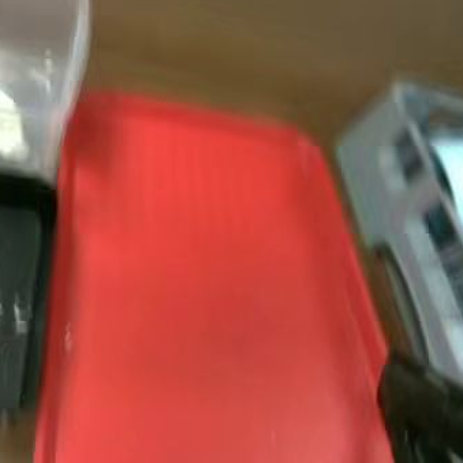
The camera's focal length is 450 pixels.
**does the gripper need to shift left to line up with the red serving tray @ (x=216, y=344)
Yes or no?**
no

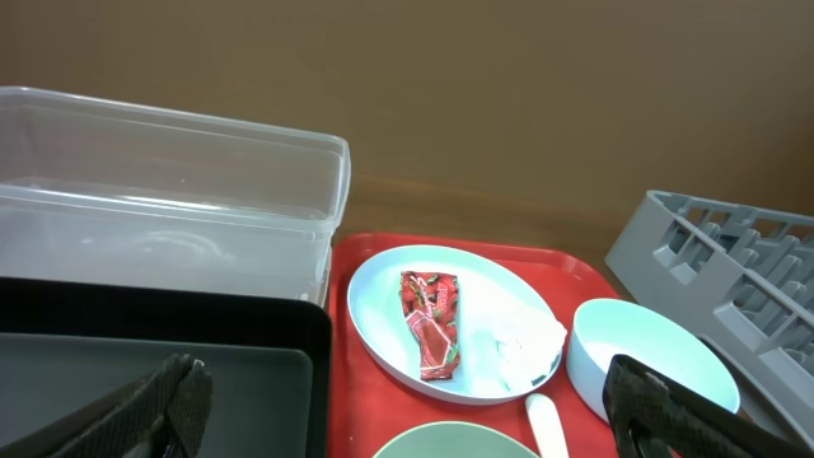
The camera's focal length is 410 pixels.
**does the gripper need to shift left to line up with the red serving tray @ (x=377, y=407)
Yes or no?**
yes

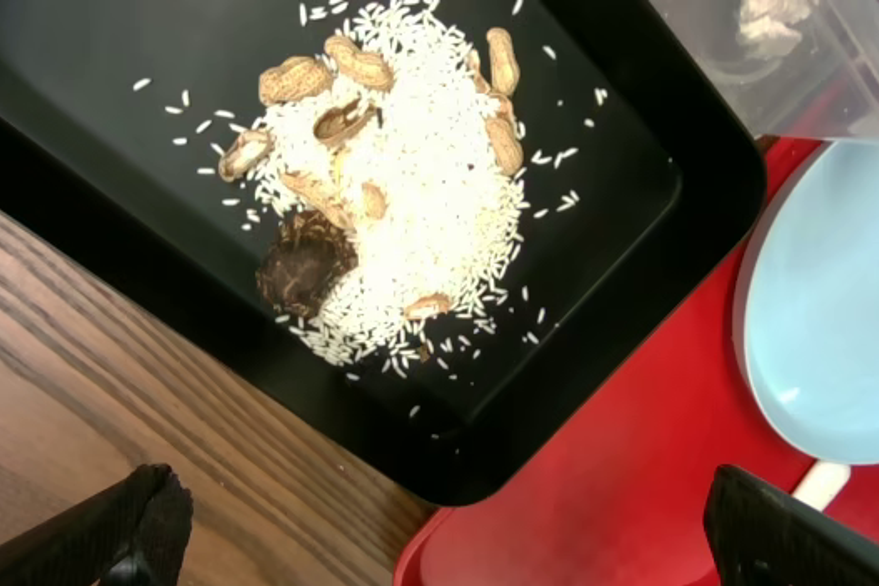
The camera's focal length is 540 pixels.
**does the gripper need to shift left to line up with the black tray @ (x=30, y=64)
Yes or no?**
yes

